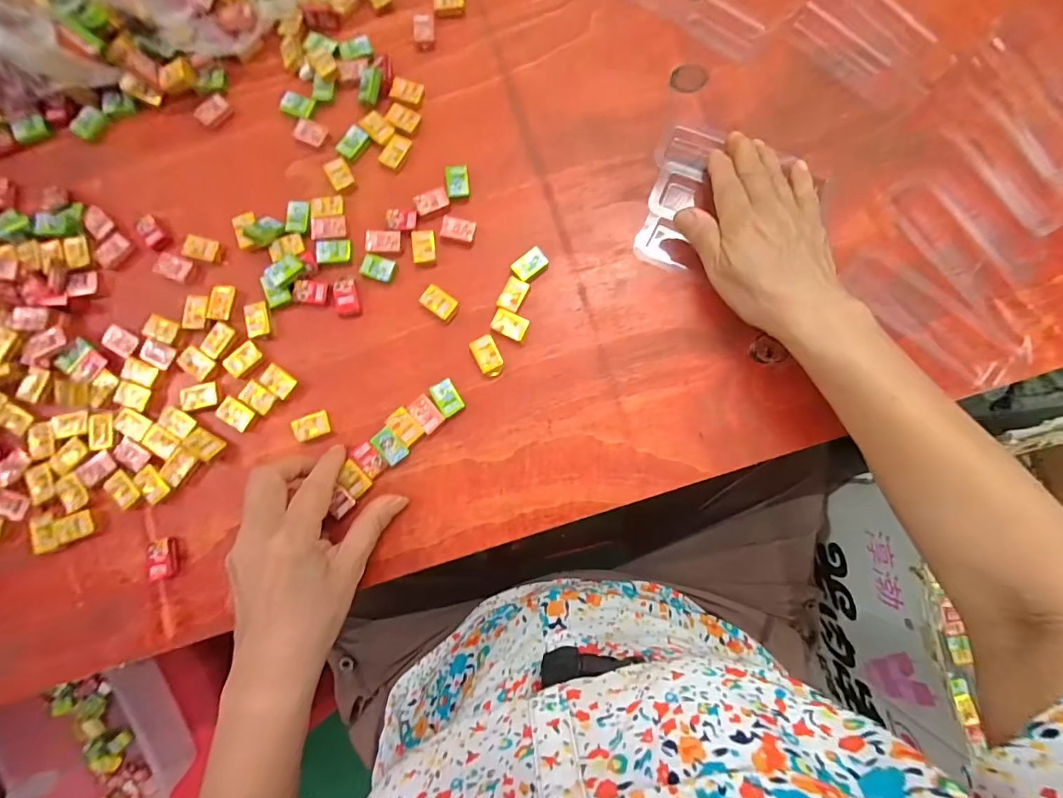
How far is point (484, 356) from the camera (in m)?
0.326
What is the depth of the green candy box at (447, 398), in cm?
32.5
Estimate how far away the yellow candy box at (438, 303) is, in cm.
33.5
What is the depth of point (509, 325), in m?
0.331
